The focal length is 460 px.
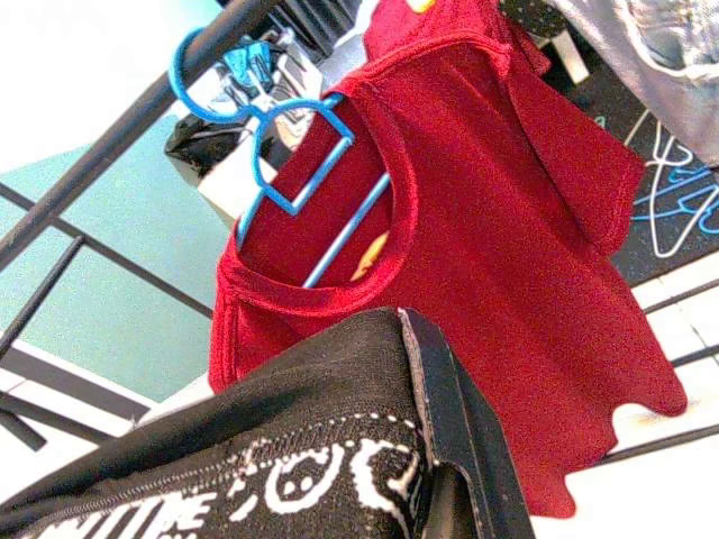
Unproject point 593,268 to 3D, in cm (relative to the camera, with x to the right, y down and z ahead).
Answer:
(24.5, 0.6, 47.0)

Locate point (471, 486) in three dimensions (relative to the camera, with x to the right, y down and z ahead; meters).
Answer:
(0.017, 0.034, 0.068)

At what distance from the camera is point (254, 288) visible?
326mm

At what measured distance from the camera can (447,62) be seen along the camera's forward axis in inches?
13.90

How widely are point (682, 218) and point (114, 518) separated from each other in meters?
1.302

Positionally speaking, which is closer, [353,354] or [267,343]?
[353,354]

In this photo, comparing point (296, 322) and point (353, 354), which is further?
point (296, 322)

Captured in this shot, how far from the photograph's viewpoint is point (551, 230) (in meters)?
0.432

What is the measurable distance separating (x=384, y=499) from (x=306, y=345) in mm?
52

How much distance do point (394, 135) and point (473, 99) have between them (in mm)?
80

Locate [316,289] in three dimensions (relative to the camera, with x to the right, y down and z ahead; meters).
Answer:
(-0.034, 0.021, 0.353)

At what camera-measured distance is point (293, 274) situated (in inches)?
14.14

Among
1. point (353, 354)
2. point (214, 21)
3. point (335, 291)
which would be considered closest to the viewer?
point (353, 354)

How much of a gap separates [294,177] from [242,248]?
0.066 m

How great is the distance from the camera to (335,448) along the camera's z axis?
2.88 inches

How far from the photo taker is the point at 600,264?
0.476 m

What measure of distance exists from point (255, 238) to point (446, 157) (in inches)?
6.54

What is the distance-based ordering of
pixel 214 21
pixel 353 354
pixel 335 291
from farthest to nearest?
pixel 335 291
pixel 214 21
pixel 353 354

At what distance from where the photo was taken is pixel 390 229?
369 millimetres

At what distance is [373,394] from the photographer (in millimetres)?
77

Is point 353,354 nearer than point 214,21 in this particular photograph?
Yes

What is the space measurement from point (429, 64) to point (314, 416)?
32.9 centimetres

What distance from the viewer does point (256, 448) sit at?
8.6 centimetres
